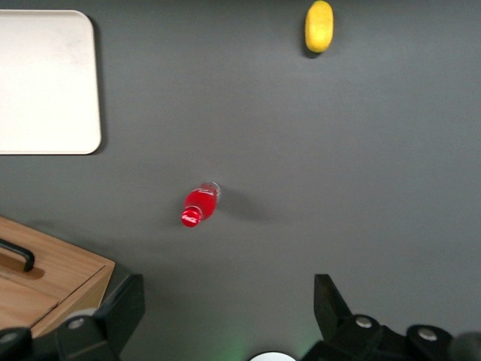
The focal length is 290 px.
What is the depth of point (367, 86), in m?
0.570
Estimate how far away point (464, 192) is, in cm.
60.6
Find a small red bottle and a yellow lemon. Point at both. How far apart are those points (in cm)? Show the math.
Small red bottle: at (201, 201), depth ≈ 46.6 cm
Yellow lemon: at (319, 18), depth ≈ 49.6 cm
Gap in the image plane ≈ 37.2 cm
Depth gap = 49.6 − 46.6 = 3.0 cm
Straight-line distance = √(gap in the image plane² + depth gap²) = √(37.2² + 3.0²) = 37.3 cm
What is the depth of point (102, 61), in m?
0.561
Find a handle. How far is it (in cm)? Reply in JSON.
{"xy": [24, 252], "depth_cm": 50.7}
